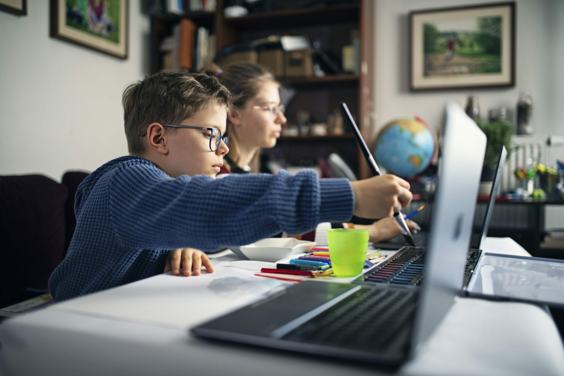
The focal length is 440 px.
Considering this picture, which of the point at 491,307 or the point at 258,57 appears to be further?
the point at 258,57

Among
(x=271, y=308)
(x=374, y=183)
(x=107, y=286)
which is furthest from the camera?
(x=107, y=286)

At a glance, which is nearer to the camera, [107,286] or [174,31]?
[107,286]

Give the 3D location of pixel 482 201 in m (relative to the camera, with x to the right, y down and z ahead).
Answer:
(0.96, 0.07, 2.12)

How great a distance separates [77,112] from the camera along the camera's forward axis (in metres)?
2.33

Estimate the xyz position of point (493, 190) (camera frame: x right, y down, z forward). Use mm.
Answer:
(472, 5, 989)

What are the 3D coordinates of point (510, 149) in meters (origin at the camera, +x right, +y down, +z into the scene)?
(1.30, -0.22, 2.51)

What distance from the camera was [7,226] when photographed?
4.52 feet

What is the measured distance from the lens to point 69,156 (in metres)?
2.29

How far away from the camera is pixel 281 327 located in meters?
0.43

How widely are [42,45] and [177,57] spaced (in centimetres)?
88

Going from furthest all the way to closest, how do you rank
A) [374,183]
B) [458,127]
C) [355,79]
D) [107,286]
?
[355,79] → [107,286] → [374,183] → [458,127]

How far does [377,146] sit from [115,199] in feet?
6.39

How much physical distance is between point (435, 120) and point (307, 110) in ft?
2.74

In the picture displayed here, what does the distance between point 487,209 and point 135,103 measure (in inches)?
31.4

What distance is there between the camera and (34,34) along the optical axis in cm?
208

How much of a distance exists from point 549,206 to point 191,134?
8.29 ft

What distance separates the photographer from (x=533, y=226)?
7.02 ft

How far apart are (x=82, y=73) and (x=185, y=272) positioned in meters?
2.01

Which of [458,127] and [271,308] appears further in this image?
[271,308]

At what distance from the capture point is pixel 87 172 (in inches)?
82.2

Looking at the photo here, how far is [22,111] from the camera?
2.02 meters

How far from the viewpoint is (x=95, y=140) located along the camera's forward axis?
245cm
